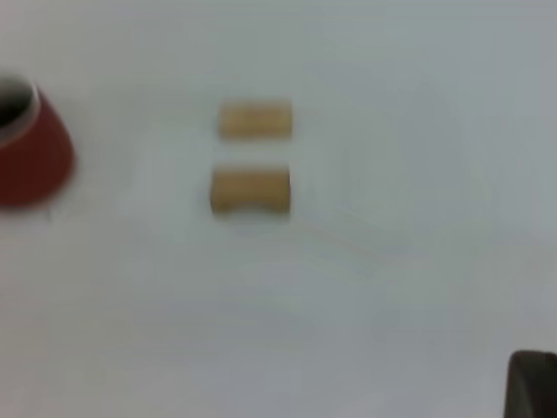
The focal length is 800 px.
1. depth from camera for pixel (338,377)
0.553 m
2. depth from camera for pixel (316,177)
0.652 m
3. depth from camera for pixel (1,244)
0.625 m
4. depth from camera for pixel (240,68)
0.727 m
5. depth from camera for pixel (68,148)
0.655 m
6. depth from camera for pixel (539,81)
0.707 m
